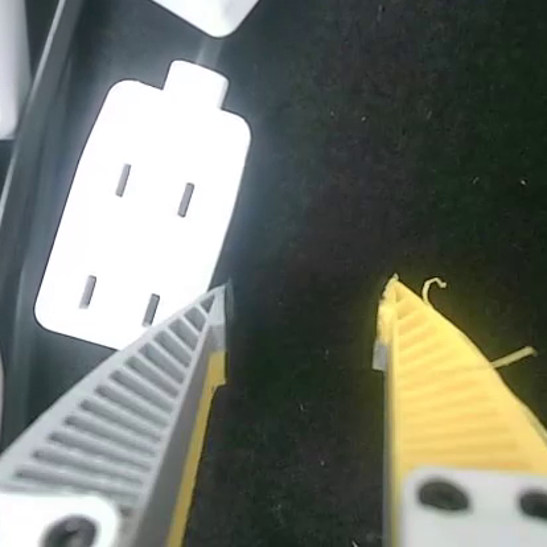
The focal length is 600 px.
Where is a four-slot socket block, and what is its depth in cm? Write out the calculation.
Pixel: (143, 235)
Endpoints: (107, 345), (193, 63)
Apparent span = √((193 − 107)² + (345 − 63)²) = 295 px
True span ≈ 5.5 cm
Depth = focal length × true span ÷ apparent span = 600 × 5.5 ÷ 295 = 11.2 cm
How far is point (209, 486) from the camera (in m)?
0.14
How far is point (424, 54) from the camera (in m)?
0.13
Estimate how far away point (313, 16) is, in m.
0.13
